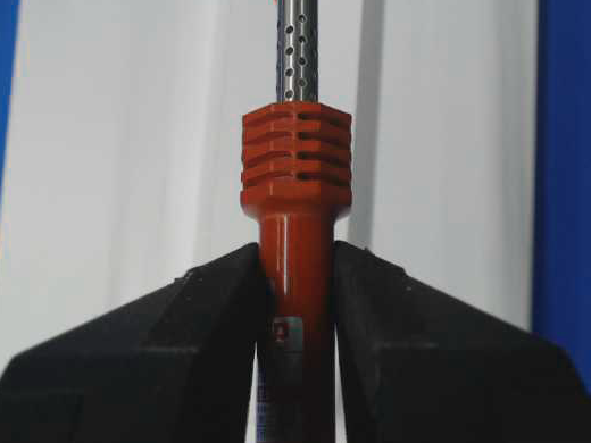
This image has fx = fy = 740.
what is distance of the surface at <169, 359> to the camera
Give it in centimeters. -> Approximately 7.8 centimeters.
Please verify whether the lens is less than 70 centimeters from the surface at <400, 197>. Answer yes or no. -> Yes
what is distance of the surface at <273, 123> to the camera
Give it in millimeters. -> The depth is 149 millimeters.
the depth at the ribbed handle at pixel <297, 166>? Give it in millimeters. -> Depth: 146 millimeters.
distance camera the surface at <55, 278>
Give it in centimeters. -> Depth: 29.6 centimeters.
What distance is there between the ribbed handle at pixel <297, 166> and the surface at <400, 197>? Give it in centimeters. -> approx 16.8 centimeters
